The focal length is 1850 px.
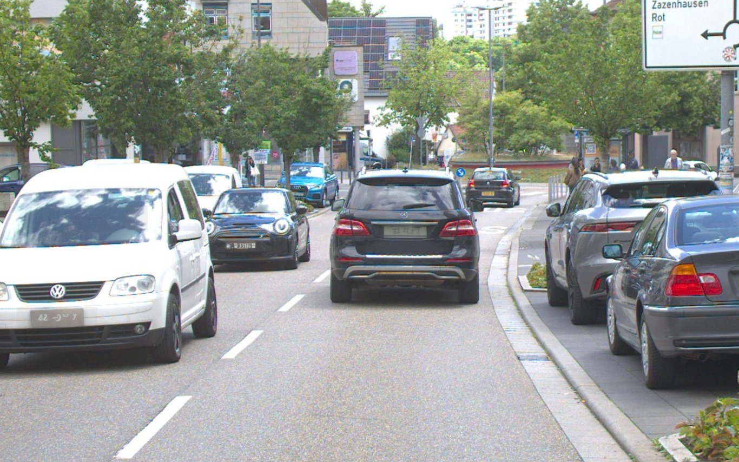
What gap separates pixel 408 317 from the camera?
21.4 metres

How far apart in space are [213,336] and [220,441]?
7711 millimetres

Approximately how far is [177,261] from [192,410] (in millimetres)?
3767

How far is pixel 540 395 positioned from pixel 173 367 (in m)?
3.66

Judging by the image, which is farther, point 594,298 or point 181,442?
point 594,298

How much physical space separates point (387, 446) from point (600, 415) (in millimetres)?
2243

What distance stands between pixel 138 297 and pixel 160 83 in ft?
72.0

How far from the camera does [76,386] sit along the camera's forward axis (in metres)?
14.7

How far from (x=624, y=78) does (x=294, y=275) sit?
11457 millimetres

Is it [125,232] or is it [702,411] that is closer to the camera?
[702,411]

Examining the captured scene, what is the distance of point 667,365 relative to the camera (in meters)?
13.7

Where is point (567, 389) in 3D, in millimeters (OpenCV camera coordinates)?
(1562, 1240, 14585)

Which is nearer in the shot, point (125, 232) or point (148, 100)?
point (125, 232)

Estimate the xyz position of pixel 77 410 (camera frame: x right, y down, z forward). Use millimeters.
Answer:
(-2048, 1255, 13028)

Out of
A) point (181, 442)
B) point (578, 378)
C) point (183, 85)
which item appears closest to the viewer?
point (181, 442)

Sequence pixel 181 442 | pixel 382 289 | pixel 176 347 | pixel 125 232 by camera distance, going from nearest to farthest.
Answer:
pixel 181 442 < pixel 176 347 < pixel 125 232 < pixel 382 289

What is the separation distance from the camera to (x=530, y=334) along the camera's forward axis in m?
19.6

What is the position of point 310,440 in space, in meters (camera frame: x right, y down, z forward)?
(-0.36, 1.30, 11.54)

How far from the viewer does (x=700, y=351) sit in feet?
43.1

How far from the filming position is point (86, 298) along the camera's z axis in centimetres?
1607

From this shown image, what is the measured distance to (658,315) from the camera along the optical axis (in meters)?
14.3

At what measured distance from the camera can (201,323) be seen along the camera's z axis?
1705 cm

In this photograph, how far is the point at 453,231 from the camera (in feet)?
75.0
